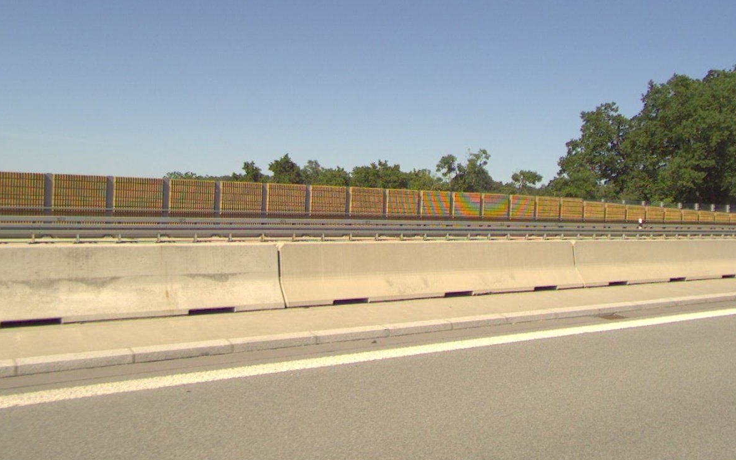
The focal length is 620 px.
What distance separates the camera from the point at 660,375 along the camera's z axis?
6016 millimetres

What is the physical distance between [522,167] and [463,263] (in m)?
41.5

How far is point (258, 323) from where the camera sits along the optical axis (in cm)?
676

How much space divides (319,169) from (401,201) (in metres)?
31.1

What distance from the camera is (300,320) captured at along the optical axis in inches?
278

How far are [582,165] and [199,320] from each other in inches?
2018

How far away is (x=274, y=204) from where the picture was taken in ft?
80.1

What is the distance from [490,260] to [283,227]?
13.6m

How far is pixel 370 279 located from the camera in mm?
8748

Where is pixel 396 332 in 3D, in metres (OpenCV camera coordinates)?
(0.31, 1.15, 7.30)

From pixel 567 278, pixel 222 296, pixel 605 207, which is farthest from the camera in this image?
pixel 605 207

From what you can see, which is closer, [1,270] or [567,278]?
[1,270]

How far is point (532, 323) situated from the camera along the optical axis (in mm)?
8338

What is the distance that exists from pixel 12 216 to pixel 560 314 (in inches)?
666

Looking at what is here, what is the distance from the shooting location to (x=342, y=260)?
8585 millimetres

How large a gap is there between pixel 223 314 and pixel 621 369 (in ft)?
13.4

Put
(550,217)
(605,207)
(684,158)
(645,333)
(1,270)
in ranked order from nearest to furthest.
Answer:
(1,270), (645,333), (550,217), (605,207), (684,158)

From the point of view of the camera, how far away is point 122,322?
6.31 meters

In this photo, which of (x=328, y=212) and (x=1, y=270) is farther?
(x=328, y=212)

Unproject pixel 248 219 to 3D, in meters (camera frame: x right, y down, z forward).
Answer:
(-4.67, -0.38, 23.62)

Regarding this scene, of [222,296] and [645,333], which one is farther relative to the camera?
[645,333]

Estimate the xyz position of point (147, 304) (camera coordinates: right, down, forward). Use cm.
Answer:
(-249, 82, 674)

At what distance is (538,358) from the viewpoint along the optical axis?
634 centimetres
